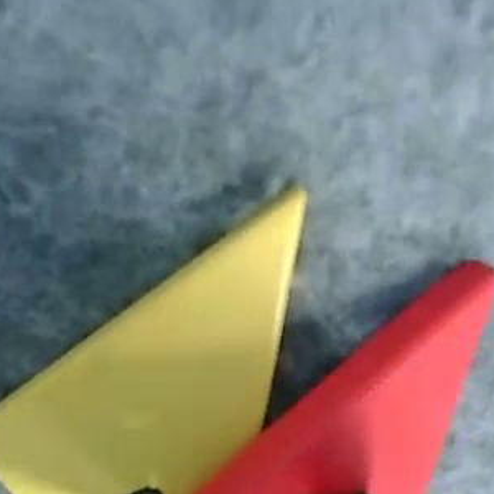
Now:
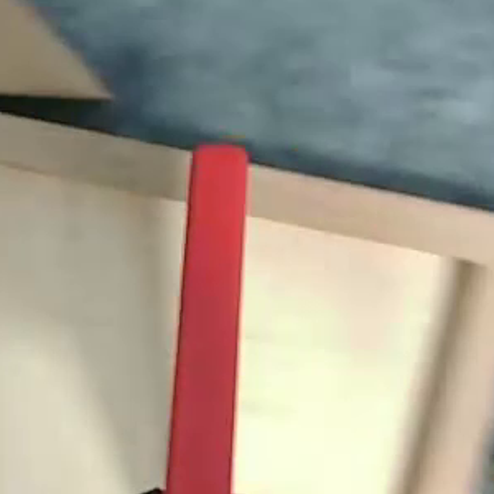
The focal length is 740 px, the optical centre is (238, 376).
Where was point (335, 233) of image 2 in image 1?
out of view
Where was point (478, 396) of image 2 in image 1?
out of view
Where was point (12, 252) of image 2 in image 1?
out of view
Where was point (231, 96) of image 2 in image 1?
out of view
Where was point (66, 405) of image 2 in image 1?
out of view
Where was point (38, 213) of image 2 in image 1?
out of view
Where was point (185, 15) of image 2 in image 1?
out of view
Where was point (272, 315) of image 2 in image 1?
out of view
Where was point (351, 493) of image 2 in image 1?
out of view
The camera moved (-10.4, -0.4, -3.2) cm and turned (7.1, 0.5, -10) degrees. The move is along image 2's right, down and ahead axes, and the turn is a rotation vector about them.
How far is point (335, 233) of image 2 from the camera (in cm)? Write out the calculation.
Match in image 1: out of view, so can't triangulate
Depth by eye ≈ 14.7 cm
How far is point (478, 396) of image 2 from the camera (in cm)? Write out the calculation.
Match in image 1: out of view, so can't triangulate
Depth by eye ≈ 15.1 cm
